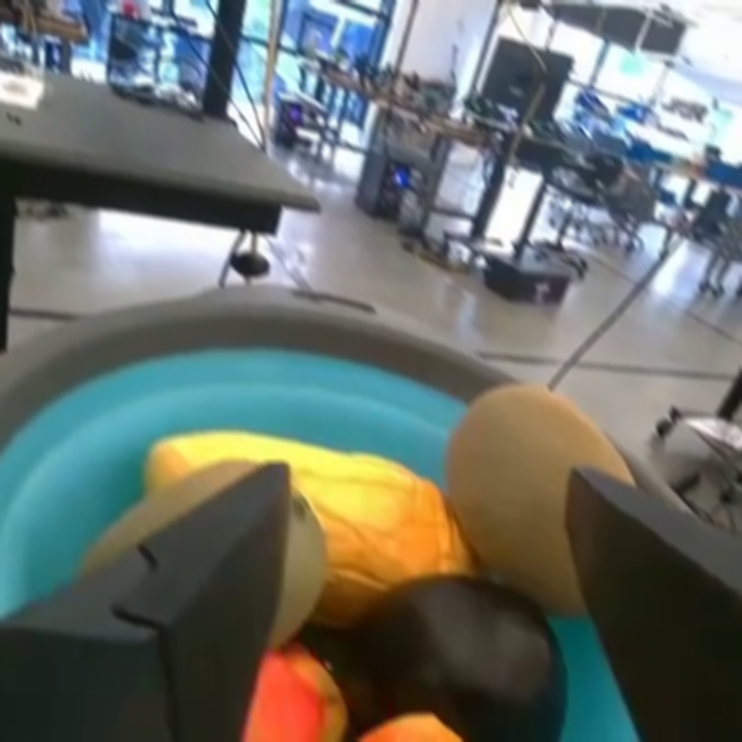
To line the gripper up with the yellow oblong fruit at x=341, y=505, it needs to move 0.9 inches left.
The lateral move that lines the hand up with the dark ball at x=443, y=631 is 0.2 inches right.
